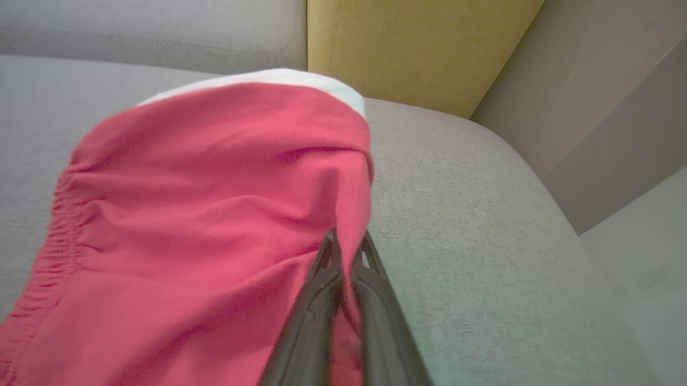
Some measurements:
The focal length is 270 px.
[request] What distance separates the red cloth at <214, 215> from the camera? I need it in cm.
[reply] 12.4 cm.
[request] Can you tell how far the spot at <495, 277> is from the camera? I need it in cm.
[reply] 20.0 cm.
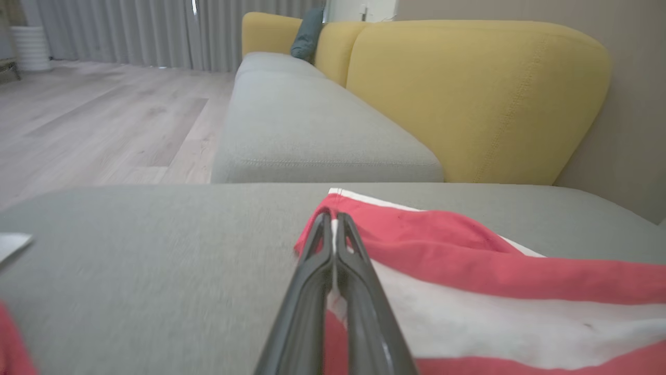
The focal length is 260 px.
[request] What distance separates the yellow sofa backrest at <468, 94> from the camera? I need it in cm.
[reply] 62.9 cm.
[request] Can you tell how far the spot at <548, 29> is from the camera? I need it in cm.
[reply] 50.4 cm.
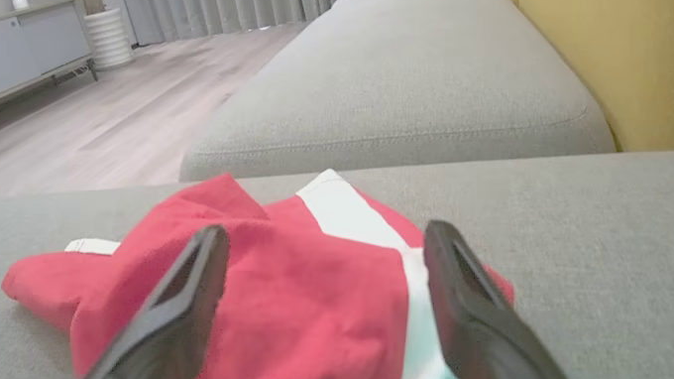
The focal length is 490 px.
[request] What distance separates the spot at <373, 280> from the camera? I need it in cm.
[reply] 17.1 cm.
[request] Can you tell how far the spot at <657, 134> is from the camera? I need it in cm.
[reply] 51.2 cm.
